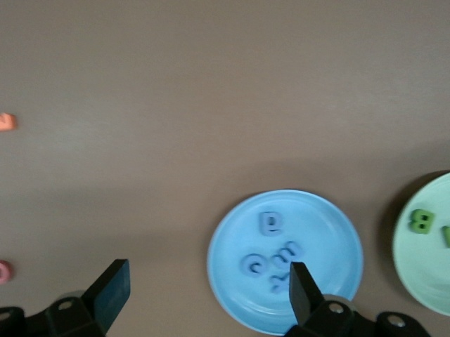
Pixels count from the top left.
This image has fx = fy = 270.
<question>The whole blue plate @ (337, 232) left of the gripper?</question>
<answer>No.</answer>
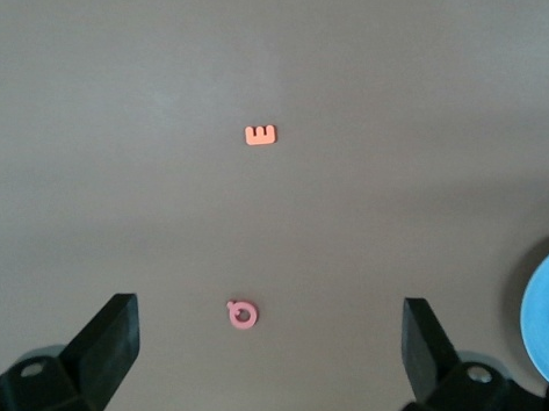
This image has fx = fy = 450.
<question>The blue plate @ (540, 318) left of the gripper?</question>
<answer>No.</answer>
